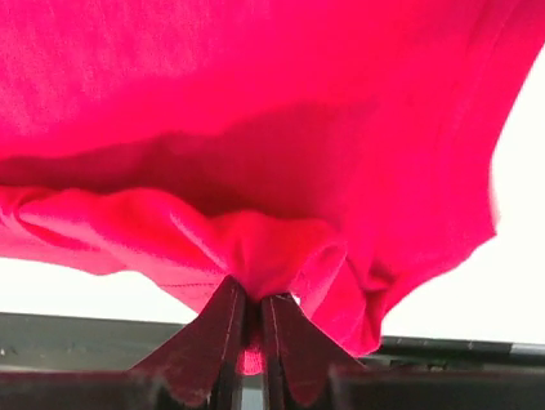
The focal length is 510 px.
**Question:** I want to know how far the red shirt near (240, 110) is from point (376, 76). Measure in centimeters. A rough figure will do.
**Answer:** 5 cm

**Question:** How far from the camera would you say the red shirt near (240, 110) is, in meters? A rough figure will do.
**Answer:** 0.19 m

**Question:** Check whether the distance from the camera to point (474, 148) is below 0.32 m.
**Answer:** yep

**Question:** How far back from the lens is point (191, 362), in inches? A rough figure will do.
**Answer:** 3 in

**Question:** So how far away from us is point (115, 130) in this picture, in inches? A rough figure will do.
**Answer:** 8 in

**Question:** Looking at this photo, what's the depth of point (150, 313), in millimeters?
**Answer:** 380 mm

